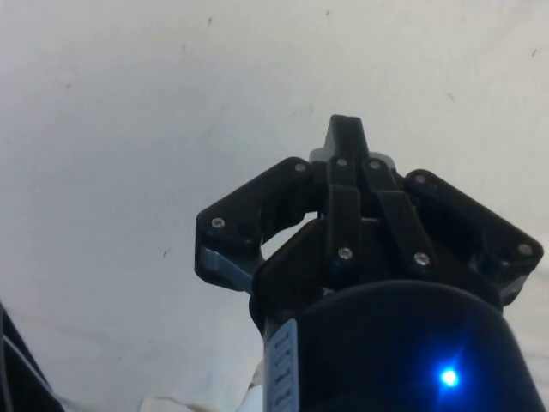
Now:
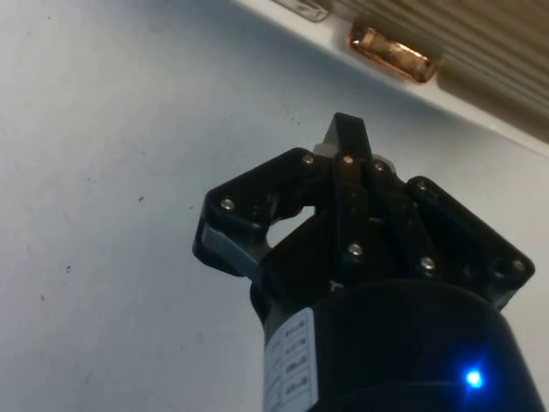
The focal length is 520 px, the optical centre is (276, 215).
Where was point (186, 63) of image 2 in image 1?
out of view
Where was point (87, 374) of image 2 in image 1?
[211, 125]
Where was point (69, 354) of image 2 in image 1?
[199, 104]
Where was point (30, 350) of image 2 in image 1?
[168, 96]
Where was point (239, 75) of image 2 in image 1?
out of view
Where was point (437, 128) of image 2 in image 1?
out of view
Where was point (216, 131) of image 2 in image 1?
out of view
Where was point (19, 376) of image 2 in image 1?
[156, 118]
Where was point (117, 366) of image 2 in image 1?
[237, 122]
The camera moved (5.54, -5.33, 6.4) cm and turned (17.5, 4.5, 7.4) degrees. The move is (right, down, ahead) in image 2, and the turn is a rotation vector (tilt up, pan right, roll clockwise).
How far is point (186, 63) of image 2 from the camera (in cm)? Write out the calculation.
In image 1: out of view, so can't triangulate
Estimated depth ≈ 36.3 cm
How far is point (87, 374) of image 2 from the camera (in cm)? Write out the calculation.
In image 1: (211, 125)
Lens distortion: small
With the camera's turn undone = (211, 125) rotated by (-17.5, -4.5, -7.4) degrees = (168, 297)
Shift in x = 168 − 87 = 81 px
Pixels from centre = 168 − 276 = -108 px
Depth = (focal length × move right − pixels from centre × move ahead) / shift = (520 × 5.54 − (-108) × 6.4) / 81 = (2880.8 − (-691.2)) / 81 = 3572 / 81 = 44.1 cm
